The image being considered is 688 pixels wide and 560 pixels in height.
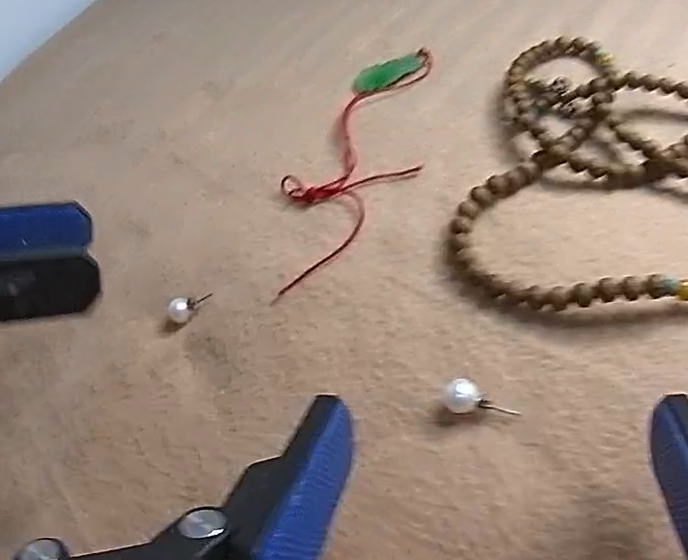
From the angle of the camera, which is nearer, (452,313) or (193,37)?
(452,313)

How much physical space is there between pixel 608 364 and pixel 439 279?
0.056m

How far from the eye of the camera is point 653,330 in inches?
5.52

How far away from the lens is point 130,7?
17.16 inches

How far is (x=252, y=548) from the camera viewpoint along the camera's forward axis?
3.14 inches

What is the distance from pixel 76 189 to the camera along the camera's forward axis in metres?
0.285

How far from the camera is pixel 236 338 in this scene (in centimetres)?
19.1

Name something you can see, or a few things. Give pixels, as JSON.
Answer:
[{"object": "long brown bead necklace", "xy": [660, 189]}]

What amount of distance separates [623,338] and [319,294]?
0.093 m

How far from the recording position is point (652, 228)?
158 millimetres

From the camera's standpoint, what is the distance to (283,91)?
10.61 inches

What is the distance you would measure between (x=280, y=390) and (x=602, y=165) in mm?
122

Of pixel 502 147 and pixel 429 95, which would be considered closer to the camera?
pixel 502 147

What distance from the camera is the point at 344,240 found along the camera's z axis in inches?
7.79

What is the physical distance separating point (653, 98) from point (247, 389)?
174 millimetres

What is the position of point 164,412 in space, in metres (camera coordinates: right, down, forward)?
(-0.059, 0.042, 0.184)

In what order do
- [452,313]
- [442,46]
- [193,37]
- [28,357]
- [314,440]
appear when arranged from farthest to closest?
[193,37] → [442,46] → [28,357] → [452,313] → [314,440]

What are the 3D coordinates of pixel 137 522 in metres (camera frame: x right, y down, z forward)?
(-0.066, 0.072, 0.164)
